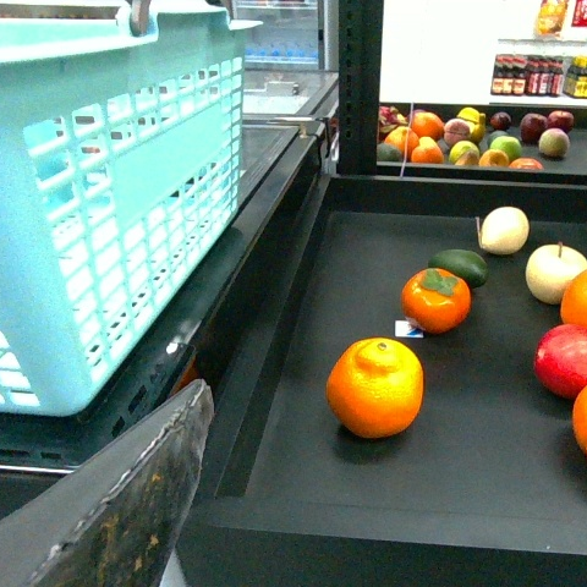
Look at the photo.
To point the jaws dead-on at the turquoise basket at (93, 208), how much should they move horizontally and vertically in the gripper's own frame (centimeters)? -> Left: 15.5 cm, then down: 2.0 cm.
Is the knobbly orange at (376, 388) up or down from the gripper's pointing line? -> Down.
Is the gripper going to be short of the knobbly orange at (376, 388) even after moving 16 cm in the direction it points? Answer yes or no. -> Yes.
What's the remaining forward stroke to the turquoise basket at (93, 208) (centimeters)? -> ~17.7 cm.
